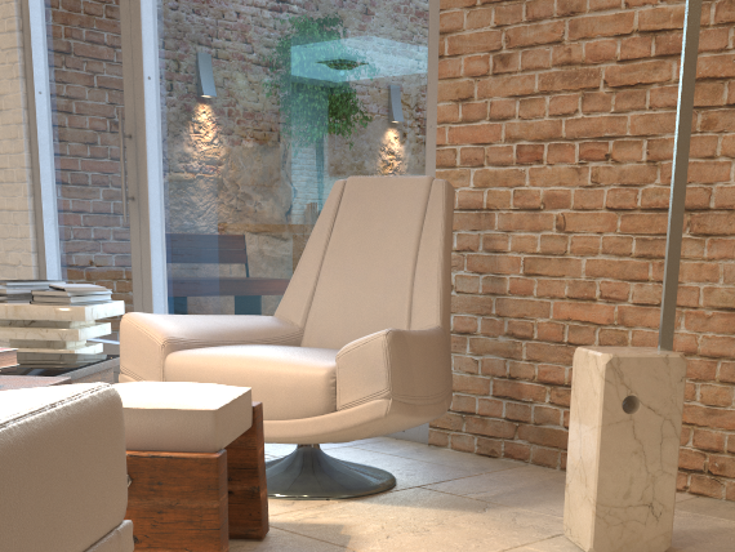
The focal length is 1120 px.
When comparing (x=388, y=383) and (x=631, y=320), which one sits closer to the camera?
(x=388, y=383)

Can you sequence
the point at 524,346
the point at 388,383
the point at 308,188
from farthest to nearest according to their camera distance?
the point at 308,188
the point at 524,346
the point at 388,383

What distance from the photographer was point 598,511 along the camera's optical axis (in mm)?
2784

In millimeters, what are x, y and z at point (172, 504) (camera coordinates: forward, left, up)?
(2459, 433, -494)

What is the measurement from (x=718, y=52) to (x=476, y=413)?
1468mm

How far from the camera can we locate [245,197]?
17.5 feet

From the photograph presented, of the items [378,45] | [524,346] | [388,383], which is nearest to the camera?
[388,383]

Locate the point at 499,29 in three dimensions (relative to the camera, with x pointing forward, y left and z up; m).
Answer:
(4.16, -0.46, 0.81)

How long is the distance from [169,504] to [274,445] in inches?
75.4

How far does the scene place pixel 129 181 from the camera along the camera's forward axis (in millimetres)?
5871

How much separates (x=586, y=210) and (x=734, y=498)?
108cm

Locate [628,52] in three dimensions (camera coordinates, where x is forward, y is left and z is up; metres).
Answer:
(3.79, -0.82, 0.68)

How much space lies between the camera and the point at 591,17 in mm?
3893

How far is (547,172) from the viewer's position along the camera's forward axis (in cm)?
401

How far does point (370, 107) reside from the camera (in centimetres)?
475

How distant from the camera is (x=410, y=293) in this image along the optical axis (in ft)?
12.7

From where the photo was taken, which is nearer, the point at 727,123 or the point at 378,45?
the point at 727,123

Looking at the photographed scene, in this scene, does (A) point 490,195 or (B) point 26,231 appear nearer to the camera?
(A) point 490,195

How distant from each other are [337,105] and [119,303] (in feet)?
4.02

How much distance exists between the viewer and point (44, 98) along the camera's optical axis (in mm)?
6506

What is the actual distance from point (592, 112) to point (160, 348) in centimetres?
159

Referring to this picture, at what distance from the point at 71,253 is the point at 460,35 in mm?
2964

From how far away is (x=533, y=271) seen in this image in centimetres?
404
